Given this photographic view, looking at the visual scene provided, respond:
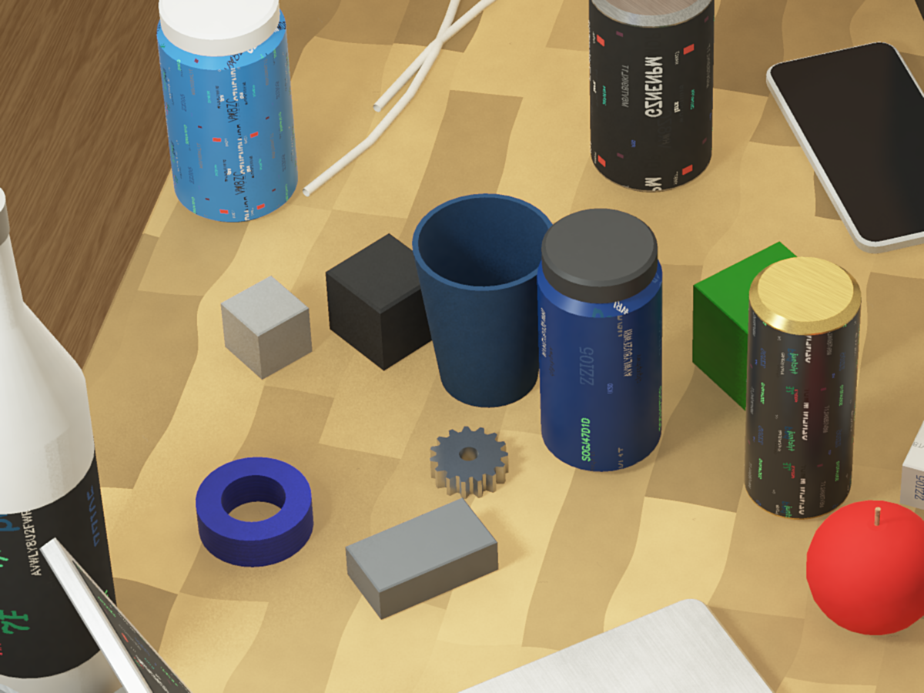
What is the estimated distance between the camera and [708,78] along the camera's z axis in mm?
2031

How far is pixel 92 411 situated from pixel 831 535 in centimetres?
39.8

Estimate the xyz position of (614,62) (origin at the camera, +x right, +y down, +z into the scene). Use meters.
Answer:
(0.080, -0.149, 2.009)

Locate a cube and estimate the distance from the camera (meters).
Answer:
(266,327), 1.953 meters

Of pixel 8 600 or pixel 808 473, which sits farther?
pixel 808 473

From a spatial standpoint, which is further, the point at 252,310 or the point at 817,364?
the point at 252,310

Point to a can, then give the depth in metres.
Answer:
[801, 387], 1.820 metres

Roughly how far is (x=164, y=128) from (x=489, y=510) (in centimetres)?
131.5

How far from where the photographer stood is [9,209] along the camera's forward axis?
10.158 feet

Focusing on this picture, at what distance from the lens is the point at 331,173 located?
208.1 cm

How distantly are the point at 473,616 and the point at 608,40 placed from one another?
0.34 metres

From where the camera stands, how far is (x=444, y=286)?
1887 mm

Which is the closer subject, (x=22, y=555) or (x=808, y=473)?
(x=22, y=555)

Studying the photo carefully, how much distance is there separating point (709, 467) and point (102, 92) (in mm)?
1378

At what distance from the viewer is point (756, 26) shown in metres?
2.17

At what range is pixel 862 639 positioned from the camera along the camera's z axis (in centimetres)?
183.0

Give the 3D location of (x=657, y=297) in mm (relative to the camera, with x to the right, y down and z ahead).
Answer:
(95, -24, 1851)

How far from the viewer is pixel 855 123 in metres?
2.09

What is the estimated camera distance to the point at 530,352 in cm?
193.3
